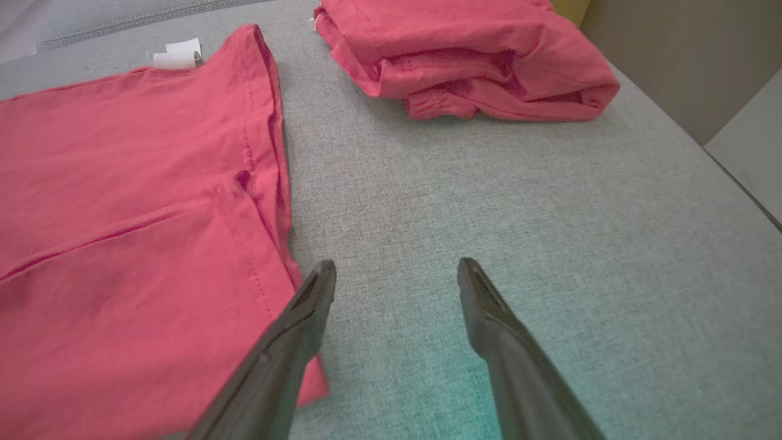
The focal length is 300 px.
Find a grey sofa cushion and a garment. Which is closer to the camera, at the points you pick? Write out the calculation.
Grey sofa cushion: pixel (80, 19), depth ≈ 37.6 cm
Garment: pixel (462, 57), depth ≈ 15.7 cm
Compare the depths: 15.7 < 37.6
Closer: garment
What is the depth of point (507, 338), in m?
0.075
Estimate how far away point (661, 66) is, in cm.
42.5
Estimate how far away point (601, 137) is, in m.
0.177
